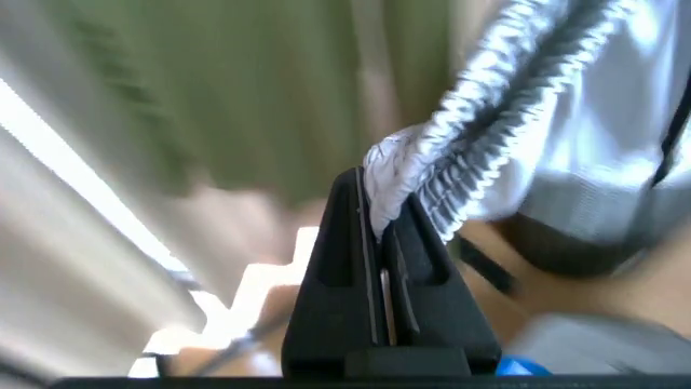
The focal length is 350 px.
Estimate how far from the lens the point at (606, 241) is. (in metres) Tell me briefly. The point at (606, 241) lies at roughly 0.66 metres from the camera.
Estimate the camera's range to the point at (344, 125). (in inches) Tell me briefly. The camera is separated from the point at (344, 125) by 15 inches.
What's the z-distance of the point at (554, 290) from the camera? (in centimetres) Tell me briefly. The range from the camera to the point at (554, 290) is 82 centimetres.
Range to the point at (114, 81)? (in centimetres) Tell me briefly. The range from the camera to the point at (114, 81) is 46 centimetres.
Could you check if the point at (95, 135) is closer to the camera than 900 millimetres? Yes.
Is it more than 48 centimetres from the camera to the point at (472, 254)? Yes.
